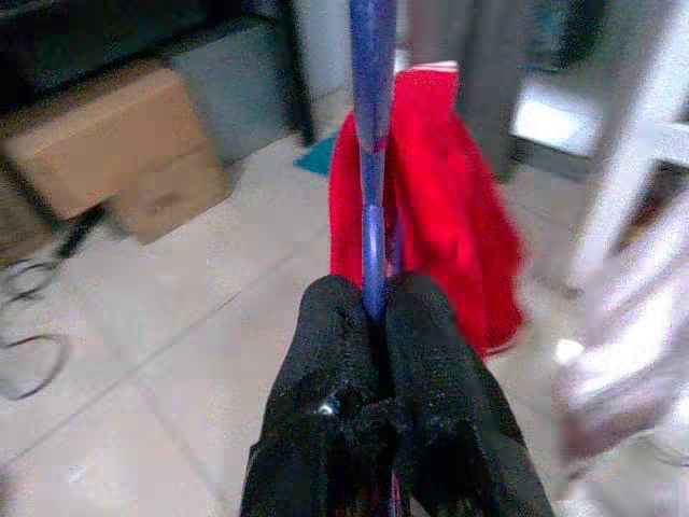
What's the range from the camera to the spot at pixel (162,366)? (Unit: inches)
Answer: 40.0 inches
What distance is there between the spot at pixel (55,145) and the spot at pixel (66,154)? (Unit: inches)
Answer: 1.2 inches
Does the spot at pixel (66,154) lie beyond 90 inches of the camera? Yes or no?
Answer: No
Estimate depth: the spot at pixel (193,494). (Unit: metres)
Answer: 0.826 metres
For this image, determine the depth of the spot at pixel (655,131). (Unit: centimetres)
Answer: 72.1 centimetres
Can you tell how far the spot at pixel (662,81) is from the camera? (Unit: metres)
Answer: 0.672 metres
